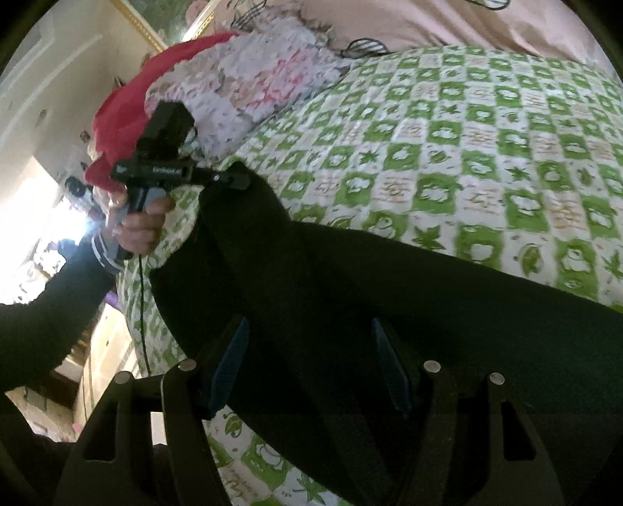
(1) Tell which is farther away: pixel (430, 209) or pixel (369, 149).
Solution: Pixel (369, 149), it's more distant.
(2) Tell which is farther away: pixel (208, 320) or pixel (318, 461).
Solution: Pixel (208, 320), it's more distant.
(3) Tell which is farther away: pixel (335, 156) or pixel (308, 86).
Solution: Pixel (308, 86), it's more distant.
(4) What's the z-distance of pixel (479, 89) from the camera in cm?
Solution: It's about 19.0 cm away.
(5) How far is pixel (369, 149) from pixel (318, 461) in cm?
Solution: I'd say 28.4 cm.
